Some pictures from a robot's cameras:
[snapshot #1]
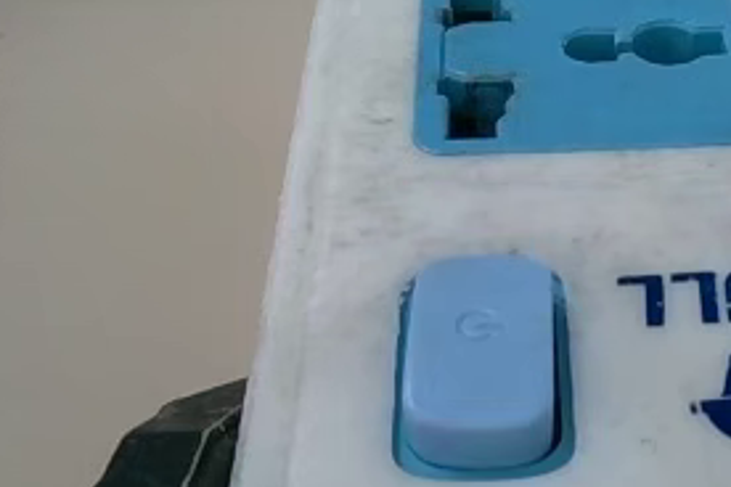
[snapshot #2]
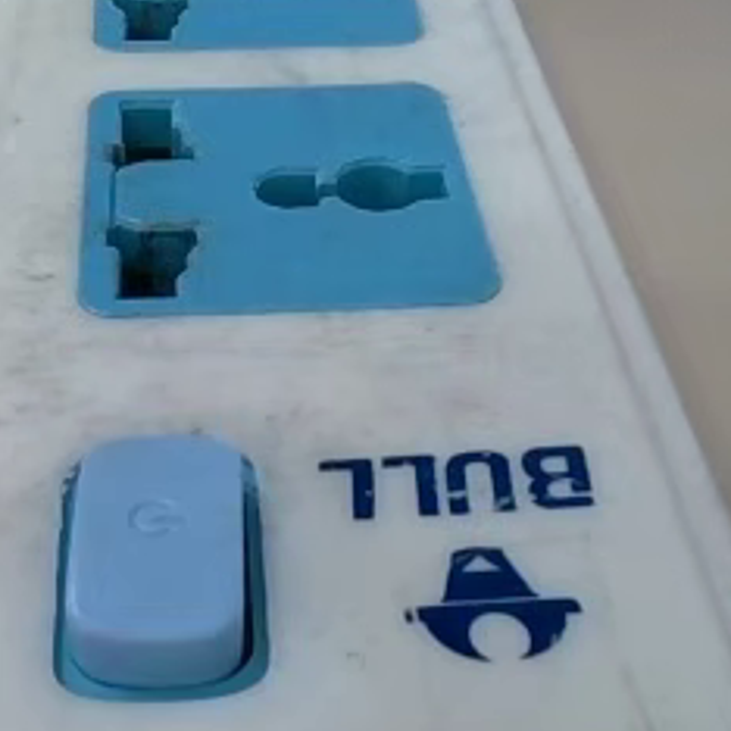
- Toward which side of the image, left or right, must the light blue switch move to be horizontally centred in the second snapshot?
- right
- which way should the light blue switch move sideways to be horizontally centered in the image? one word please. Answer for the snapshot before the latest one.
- left
